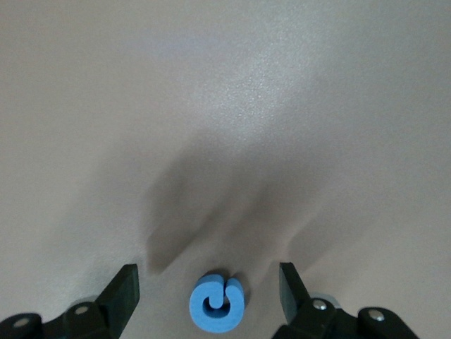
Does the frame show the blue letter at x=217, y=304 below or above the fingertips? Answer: below
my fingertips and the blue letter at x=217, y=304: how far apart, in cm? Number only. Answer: 1.9
